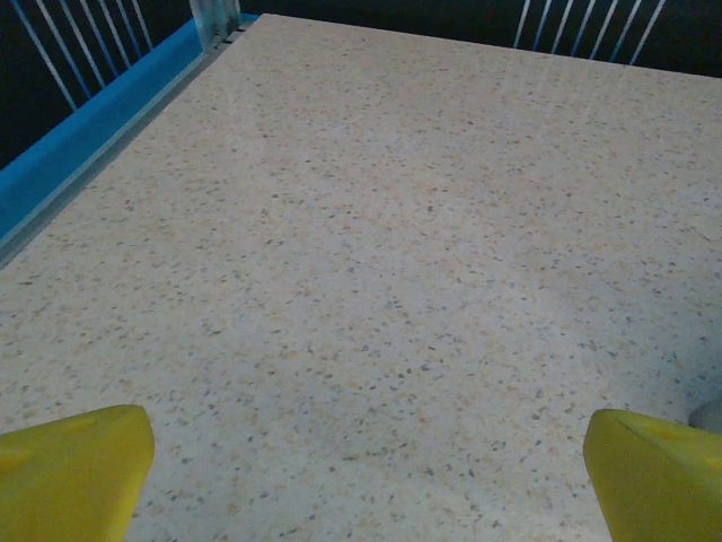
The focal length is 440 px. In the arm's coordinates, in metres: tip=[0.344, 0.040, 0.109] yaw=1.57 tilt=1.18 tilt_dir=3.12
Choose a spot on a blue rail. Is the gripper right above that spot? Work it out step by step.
Blue rail: pixel (90, 124)
Where the gripper would land: (355, 524)
Offset right in the picture: about -0.229 m
Offset up in the picture: about 0.296 m
Picture right, in the arm's axes = (cos(yaw), sin(yaw)) = (cos(1.57), sin(1.57)) = (0.001, 1.000)
Picture up, in the arm's axes = (-sin(yaw), cos(yaw)) = (-1.000, 0.001)
Move = offset right * picture right + offset up * picture up = -0.229 * (0.001, 1.000) + 0.296 * (-1.000, 0.001) = (-0.296, -0.229) m
Target = tip + move = (0.344, 0.040) + (-0.296, -0.229) = (0.048, -0.189) m
Length of the move = sqrt((-0.296)^2 + (-0.229)^2) = 0.374 m
Lined up (within 0.02 m)? 0.374 >= 0.02, so no
